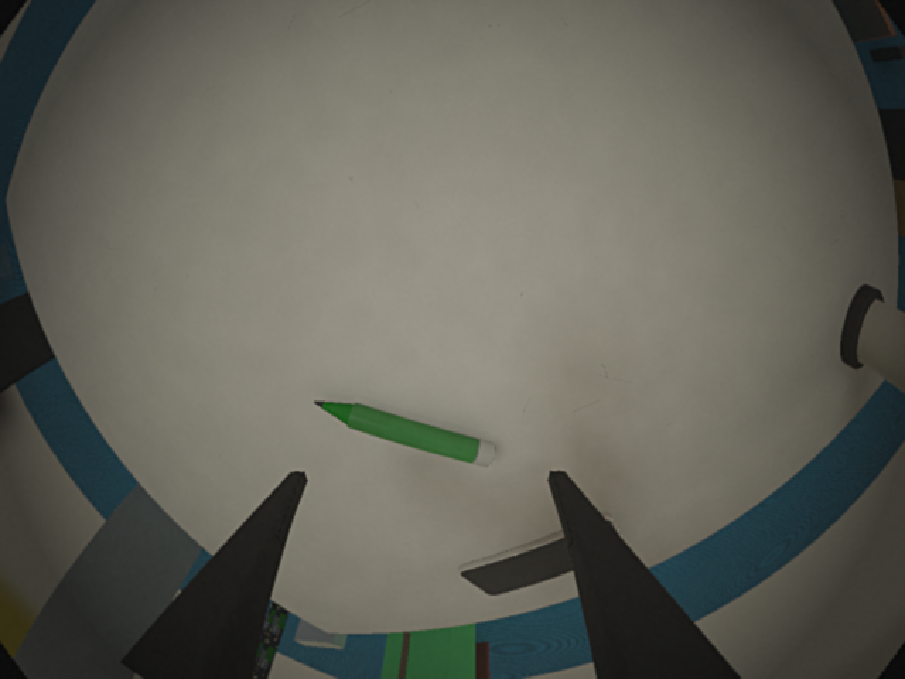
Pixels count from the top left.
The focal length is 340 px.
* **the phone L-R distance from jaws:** Right by 7.7 cm
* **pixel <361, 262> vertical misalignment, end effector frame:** Up by 6.4 cm
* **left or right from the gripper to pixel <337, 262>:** Left
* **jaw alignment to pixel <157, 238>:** Left by 19.7 cm; up by 9.5 cm
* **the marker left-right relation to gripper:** Left
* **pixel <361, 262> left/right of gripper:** Left
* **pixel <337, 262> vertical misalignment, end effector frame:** Up by 6.5 cm
